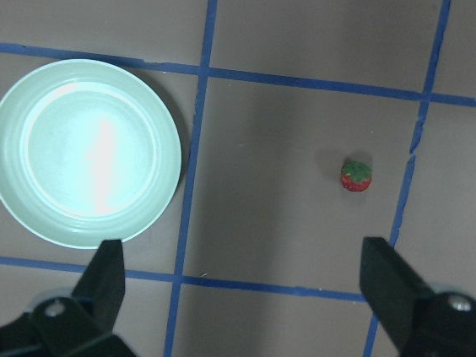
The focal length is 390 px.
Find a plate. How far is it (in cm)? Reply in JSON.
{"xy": [84, 149], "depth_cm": 42.5}
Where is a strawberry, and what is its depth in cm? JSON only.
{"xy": [356, 177], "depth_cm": 40.8}
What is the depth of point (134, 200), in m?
0.432
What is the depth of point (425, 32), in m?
0.411
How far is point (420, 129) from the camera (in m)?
0.430
